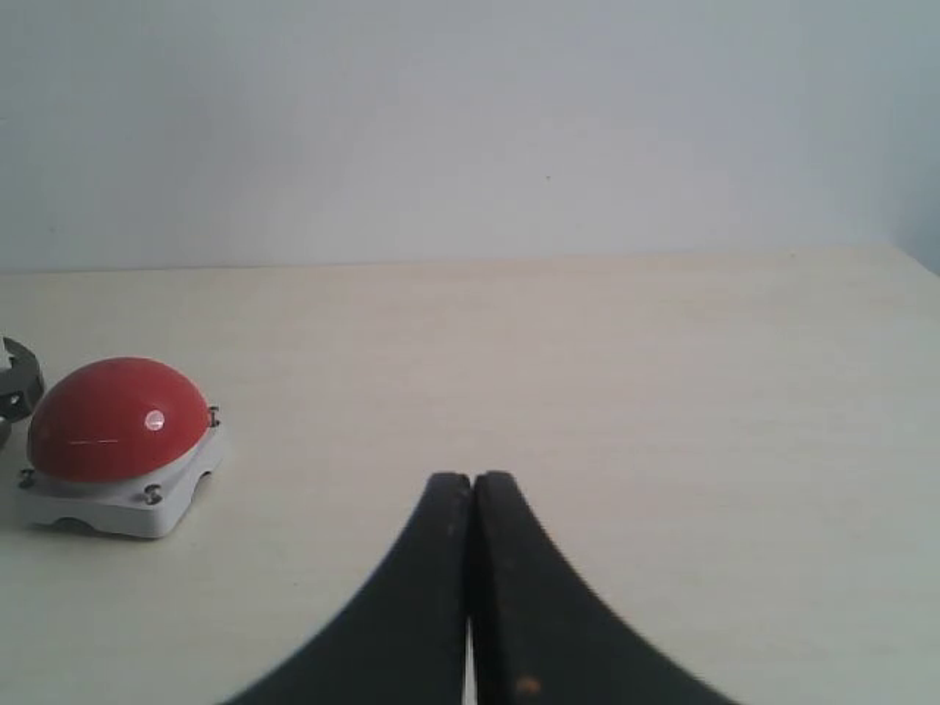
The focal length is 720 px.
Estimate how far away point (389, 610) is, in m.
0.077
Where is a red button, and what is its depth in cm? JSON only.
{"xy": [115, 419], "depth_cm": 38.1}
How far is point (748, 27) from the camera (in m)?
0.589
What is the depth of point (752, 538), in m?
0.383
